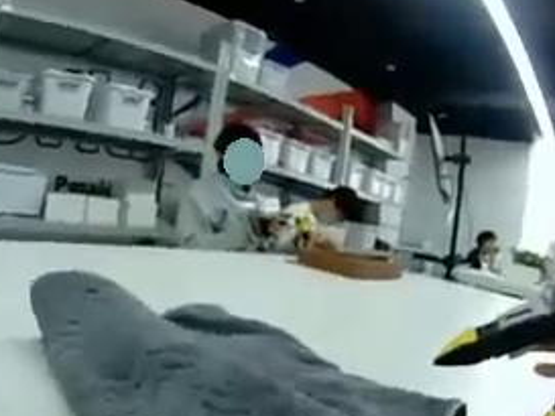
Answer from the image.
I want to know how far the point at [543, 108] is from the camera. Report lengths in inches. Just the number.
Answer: 158.3
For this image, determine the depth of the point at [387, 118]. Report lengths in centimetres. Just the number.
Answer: 505.4
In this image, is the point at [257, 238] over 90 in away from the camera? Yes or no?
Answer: no
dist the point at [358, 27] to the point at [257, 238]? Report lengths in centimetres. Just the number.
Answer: 280.9
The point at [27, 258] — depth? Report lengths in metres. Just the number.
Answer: 0.770
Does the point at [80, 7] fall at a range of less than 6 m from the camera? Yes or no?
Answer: yes
